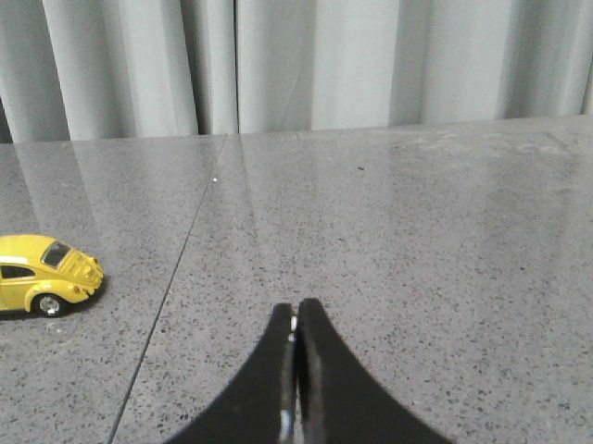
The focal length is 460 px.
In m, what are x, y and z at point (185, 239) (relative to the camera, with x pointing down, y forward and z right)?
(0.022, 0.366, -0.087)

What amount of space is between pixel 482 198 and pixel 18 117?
64.0 cm

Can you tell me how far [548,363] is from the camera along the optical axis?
0.227 m

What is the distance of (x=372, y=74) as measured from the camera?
66.6 centimetres

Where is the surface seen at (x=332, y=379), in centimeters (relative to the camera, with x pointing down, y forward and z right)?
(2.8, 7.7, 0.6)

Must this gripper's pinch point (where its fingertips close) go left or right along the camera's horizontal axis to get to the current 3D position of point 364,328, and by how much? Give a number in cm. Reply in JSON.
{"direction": "right", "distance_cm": 3.7}

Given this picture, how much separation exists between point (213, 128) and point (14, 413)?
0.518 metres

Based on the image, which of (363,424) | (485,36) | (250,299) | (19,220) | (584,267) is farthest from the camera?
(485,36)

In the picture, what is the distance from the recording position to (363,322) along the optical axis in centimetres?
26.2

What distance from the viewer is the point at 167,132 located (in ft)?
2.225

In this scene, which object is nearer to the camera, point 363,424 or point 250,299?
point 363,424

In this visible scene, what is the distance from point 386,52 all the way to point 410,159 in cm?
20.0

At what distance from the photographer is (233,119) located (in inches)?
26.65

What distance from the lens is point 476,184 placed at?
455 mm

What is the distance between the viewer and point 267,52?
64.3 cm

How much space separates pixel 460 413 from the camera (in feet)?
0.662

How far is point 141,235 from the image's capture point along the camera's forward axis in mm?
376

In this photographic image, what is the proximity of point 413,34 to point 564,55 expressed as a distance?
225mm

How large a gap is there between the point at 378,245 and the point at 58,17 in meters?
0.541

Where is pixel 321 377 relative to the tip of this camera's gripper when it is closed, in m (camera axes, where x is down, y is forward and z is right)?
(-0.003, -0.038, 0.002)

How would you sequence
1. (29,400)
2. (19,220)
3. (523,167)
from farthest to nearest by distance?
(523,167) > (19,220) > (29,400)

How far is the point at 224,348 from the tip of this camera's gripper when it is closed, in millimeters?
142

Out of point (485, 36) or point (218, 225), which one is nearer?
point (218, 225)

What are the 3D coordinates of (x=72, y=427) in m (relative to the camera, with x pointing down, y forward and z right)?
(0.095, 0.202, -0.097)

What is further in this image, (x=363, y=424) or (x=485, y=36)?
(x=485, y=36)

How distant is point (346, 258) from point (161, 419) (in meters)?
0.168

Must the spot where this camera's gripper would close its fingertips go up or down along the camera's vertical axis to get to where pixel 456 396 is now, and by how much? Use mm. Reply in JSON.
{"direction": "down", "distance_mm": 53}
